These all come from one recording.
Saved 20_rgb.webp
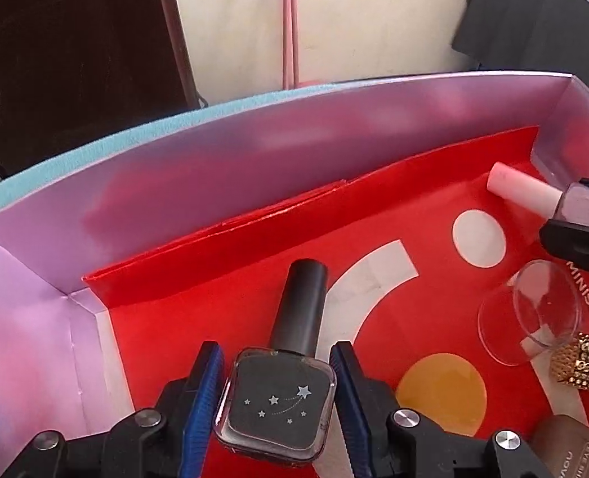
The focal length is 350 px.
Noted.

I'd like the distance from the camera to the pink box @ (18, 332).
10 centimeters.

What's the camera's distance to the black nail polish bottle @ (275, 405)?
It's about 9 centimeters away.

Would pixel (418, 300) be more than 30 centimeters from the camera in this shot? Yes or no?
no

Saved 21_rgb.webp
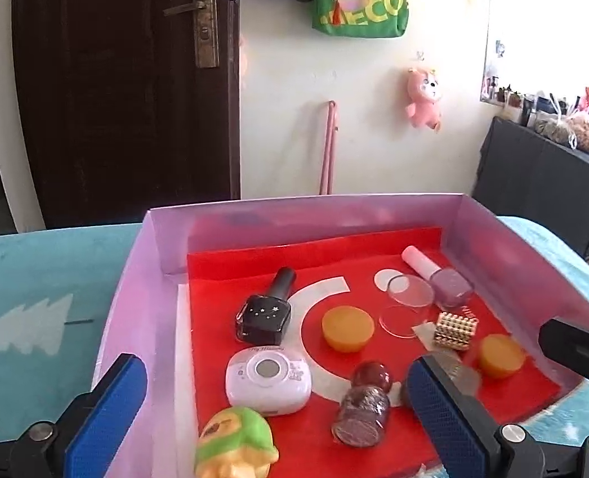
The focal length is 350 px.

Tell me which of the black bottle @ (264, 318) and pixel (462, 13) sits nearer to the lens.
The black bottle @ (264, 318).

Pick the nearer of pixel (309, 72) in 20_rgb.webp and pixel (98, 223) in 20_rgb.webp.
Pixel (98, 223) in 20_rgb.webp is in front.

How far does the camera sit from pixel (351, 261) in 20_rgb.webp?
It's roughly 15 centimeters from the lens.

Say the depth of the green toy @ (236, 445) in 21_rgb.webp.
13 centimeters, roughly.

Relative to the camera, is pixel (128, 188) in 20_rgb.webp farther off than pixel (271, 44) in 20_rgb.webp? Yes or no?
no

